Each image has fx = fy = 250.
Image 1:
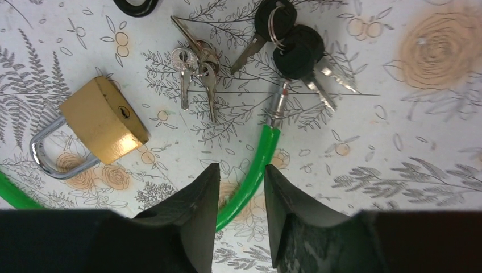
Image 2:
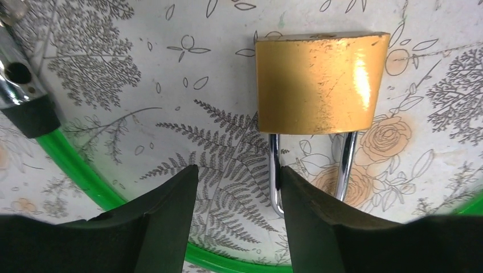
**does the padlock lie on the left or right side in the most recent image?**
right

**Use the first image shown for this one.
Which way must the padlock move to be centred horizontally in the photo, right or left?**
right

